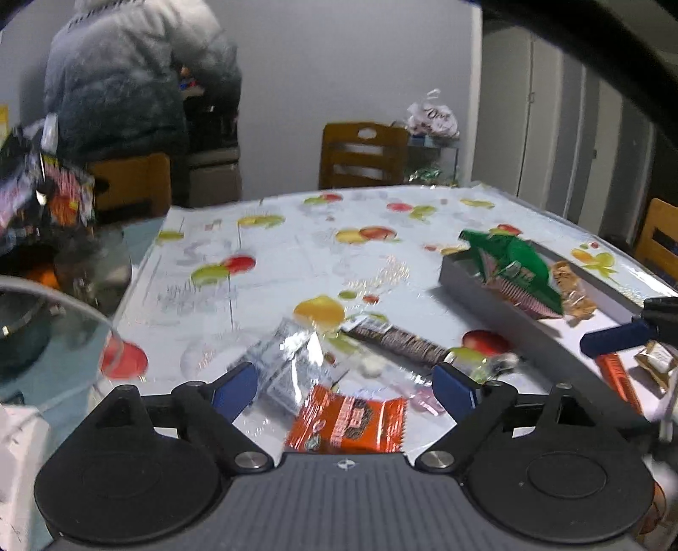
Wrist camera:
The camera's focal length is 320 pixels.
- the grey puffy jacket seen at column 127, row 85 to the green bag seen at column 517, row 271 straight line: 34.6 inches
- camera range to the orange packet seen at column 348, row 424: 7.5 inches
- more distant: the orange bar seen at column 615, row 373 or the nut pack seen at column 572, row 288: The nut pack
